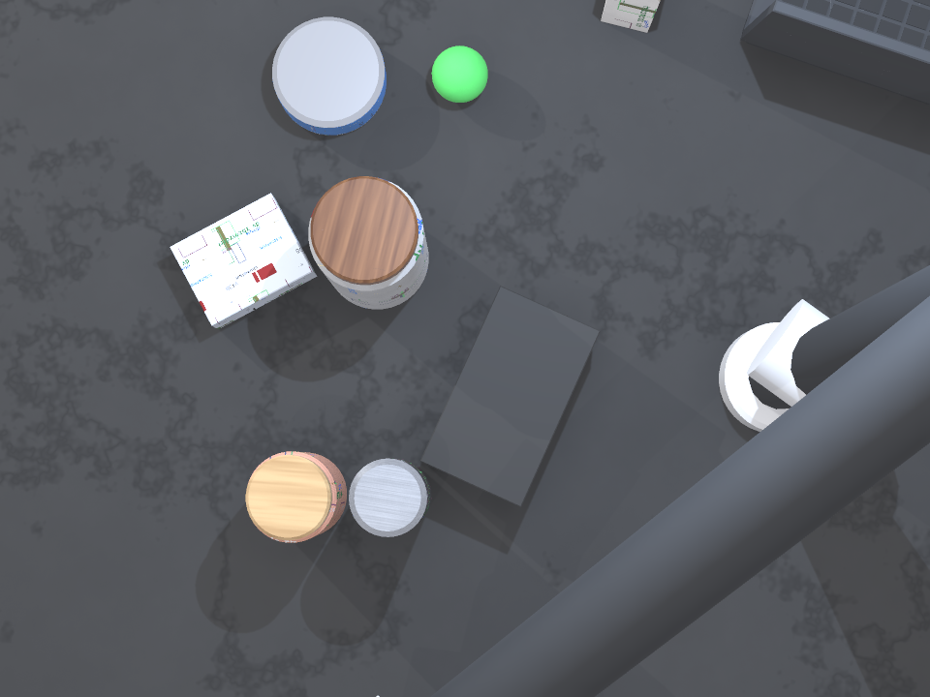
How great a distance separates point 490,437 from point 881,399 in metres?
0.505

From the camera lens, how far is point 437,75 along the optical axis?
1.172 metres

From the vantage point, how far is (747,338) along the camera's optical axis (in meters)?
1.156

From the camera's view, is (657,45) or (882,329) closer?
(882,329)

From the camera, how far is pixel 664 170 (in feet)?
3.937

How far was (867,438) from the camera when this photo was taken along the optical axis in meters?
0.645

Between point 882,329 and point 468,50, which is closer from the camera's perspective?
point 882,329

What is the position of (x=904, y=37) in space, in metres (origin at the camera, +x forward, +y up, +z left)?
(1.194, 0.239, -0.336)

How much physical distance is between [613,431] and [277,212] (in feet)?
0.994

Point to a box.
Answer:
(510,396)

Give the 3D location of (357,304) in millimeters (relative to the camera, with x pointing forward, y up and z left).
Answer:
(1175, 33, 81)

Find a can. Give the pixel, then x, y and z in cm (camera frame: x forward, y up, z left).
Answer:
(389, 497), at (104.9, -10.0, 5.1)

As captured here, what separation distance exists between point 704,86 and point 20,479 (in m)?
0.604

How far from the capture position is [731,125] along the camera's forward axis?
3.945ft

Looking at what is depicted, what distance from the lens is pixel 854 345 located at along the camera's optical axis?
0.863 metres

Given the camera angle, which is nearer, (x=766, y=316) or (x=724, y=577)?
(x=724, y=577)

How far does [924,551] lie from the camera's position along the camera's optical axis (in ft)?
3.864

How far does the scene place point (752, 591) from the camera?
1176mm

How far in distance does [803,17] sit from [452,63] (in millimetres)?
275
